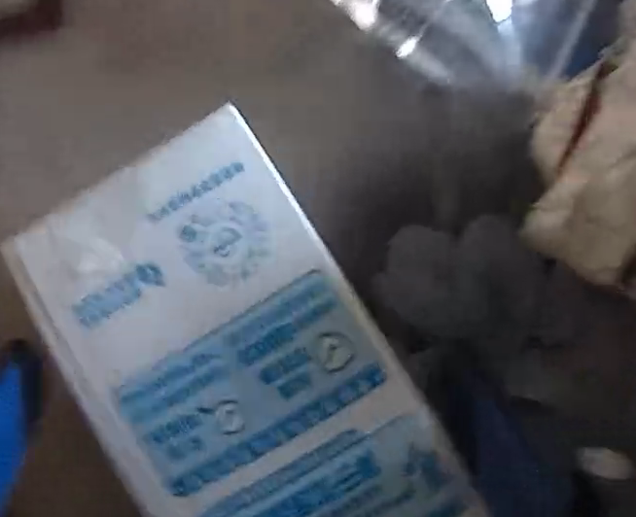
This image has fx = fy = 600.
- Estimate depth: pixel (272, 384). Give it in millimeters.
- 97 millimeters.
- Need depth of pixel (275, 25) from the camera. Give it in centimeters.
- 13.6 centimeters.
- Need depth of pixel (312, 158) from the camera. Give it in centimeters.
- 13.3 centimeters.
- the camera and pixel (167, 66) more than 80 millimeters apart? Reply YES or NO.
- YES.
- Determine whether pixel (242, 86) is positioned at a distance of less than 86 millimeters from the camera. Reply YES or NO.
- NO.
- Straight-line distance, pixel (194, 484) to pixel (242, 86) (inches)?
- 3.5 inches.
